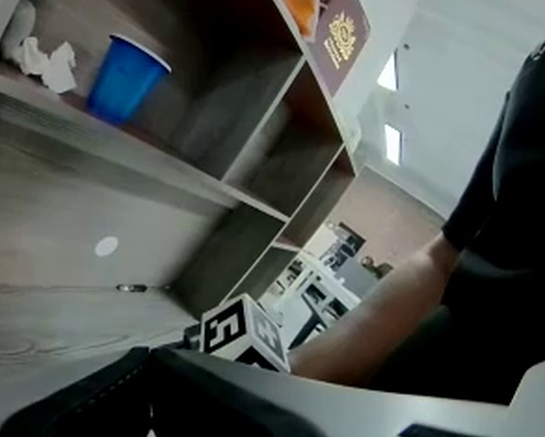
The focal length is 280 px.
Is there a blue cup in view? yes
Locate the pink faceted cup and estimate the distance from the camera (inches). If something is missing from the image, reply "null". null
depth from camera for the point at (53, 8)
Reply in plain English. About 7 inches.
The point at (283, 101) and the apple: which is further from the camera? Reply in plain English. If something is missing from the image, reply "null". null
